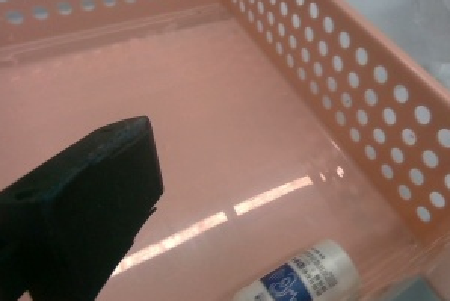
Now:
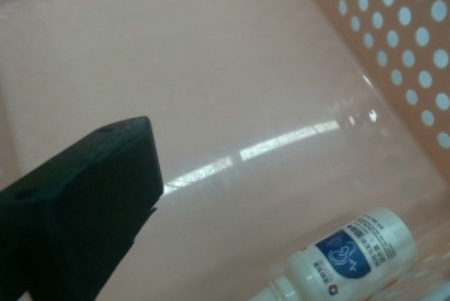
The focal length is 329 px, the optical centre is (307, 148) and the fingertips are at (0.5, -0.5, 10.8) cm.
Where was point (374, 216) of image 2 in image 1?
[317, 248]
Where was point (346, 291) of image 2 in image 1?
out of view
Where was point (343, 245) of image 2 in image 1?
[285, 277]
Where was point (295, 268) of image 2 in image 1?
out of view
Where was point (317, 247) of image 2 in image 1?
[261, 281]
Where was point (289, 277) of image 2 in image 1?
out of view
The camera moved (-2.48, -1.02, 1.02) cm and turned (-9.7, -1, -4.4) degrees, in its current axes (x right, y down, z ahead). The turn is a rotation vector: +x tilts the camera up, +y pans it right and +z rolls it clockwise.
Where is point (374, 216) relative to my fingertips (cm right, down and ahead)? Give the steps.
Match in image 1: (317, 248)
Lens distortion: small
With the camera's turn undone = (317, 248) rotated by (9.7, 1, 4.4) degrees = (317, 190)
Shift in x = 317 - 374 = -57 px
Pixels from centre = 317 - 307 = 10 px
Depth = (focal length * move right - pixels from centre * move ahead) / shift = (329 * (-2.48) - 10 * 1.02) / (-57) = (-815.92 - 10.2) / (-57) = -826.12 / (-57) = 14.5 cm
Right of the camera = (x - centre x) * depth / focal length = (374 - 307) * 14.5 / 329 = 3.0 cm
Down from the camera = (y - centre y) * depth / focal length = (216 - 148) * 14.5 / 329 = 3.0 cm
Offset = (right, down, depth) - fingertips = (3.0, 3.0, 14.5) - (0.5, -0.5, 10.8) = (2.5, 3.5, 3.7) cm
Between the fingers? no
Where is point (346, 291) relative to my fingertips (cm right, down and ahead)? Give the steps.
Match in image 1: out of view, so can't triangulate
Depth by eye ≈ 12.6 cm
Right of the camera = (x - centre x) * depth / focal length = (346 - 307) * 12.6 / 329 = 1.5 cm
Down from the camera = (y - centre y) * depth / focal length = (291 - 148) * 12.6 / 329 = 5.5 cm
Offset = (right, down, depth) - fingertips = (1.5, 5.5, 12.6) - (0.5, -0.5, 10.8) = (1.0, 6.0, 1.8) cm
Between the fingers? no
